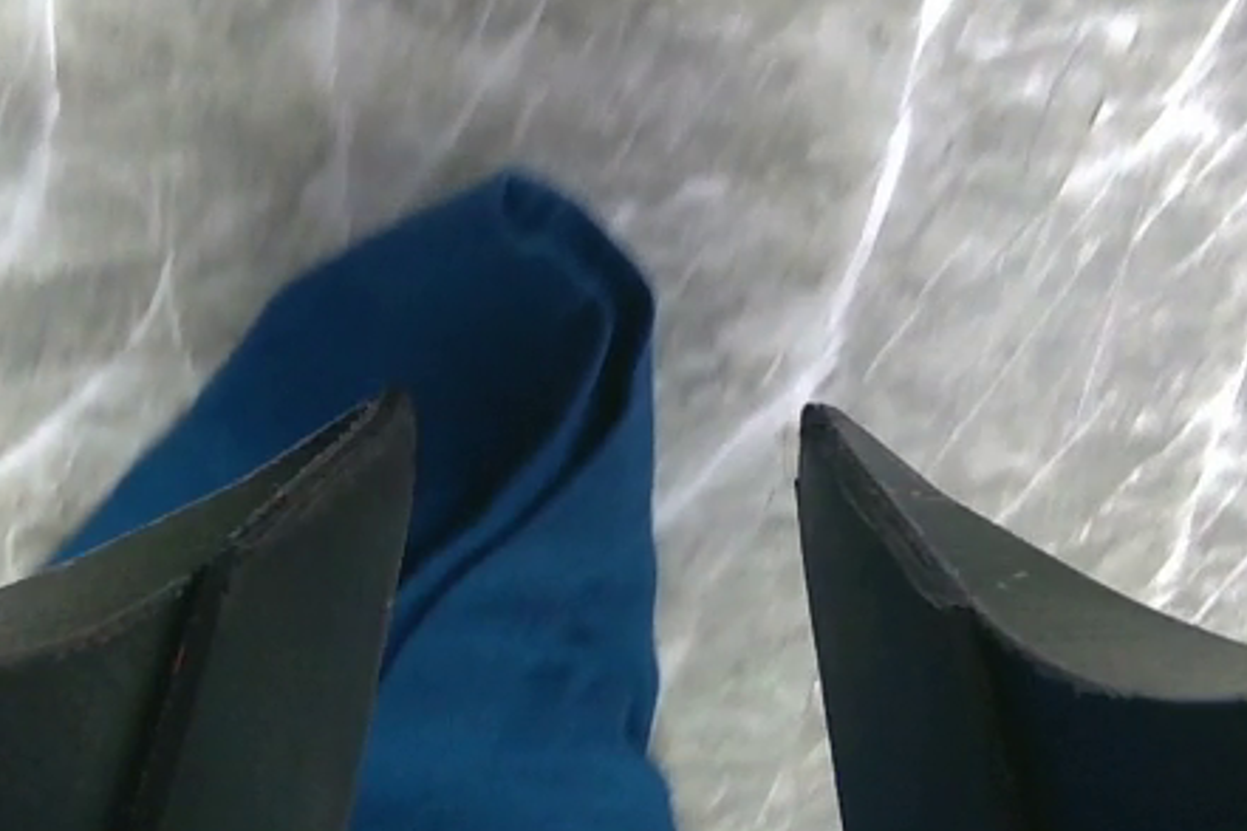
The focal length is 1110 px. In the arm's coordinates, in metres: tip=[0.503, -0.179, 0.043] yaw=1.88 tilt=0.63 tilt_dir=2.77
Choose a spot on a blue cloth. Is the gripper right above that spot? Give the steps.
Blue cloth: at (516, 829)
Going straight down, the gripper lands at: (561, 374)
Error right in the picture: about -0.011 m
Error up in the picture: about -0.086 m
Picture right, in the arm's axes = (cos(yaw), sin(yaw)) = (cos(1.88), sin(1.88)) = (-0.304, 0.953)
Picture up, in the arm's axes = (-sin(yaw), cos(yaw)) = (-0.953, -0.304)
Move = error right * picture right + error up * picture up = -0.011 * (-0.304, 0.953) + (-0.086) * (-0.953, -0.304) = (0.085, 0.016) m
New position = tip + move = (0.503, -0.179) + (0.085, 0.016) = (0.588, -0.163) m
Length of the move = sqrt(0.085^2 + 0.016^2) = 0.086 m
Lined up (within 0.02 m)? 0.086 >= 0.02, so no
